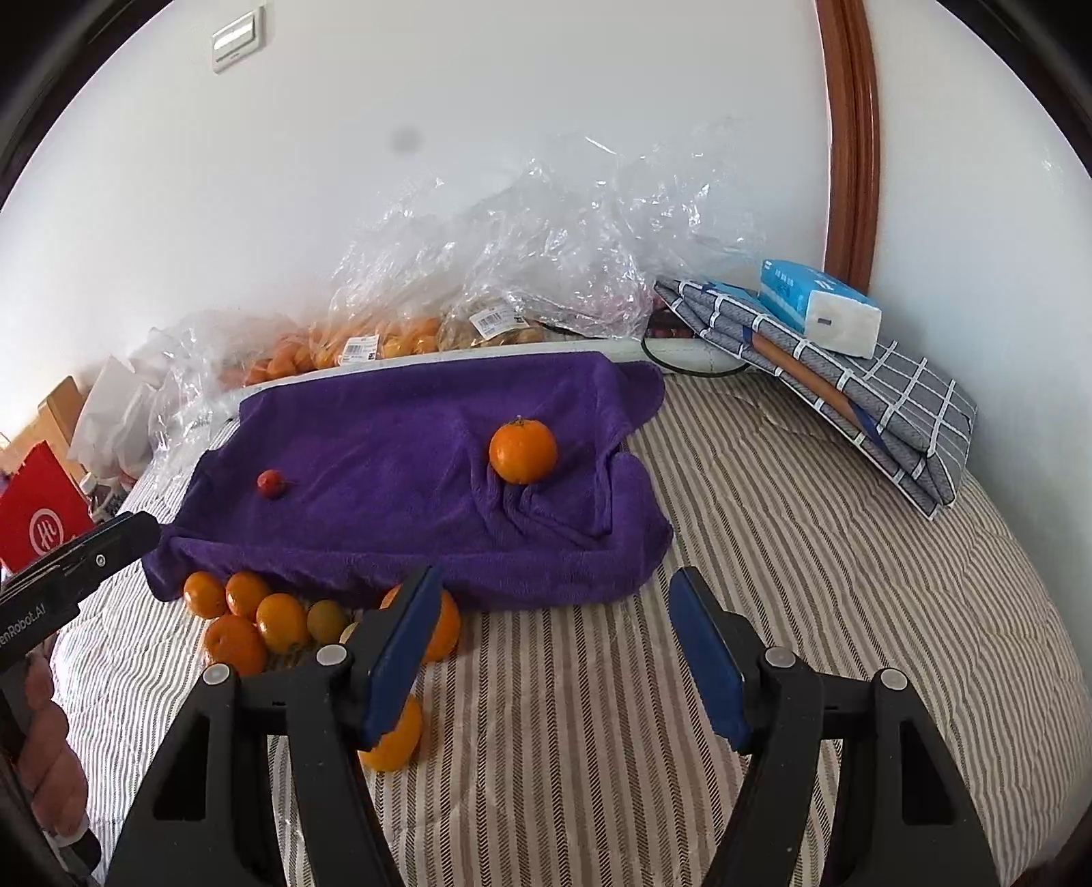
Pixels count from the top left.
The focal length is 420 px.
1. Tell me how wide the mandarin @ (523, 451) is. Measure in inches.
Around 1.7 in, I'd say.
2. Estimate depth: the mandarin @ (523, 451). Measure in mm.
Roughly 252 mm.
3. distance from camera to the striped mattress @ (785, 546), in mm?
Depth: 220 mm.
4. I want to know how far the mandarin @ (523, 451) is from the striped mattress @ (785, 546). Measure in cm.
I'd say 17.0 cm.
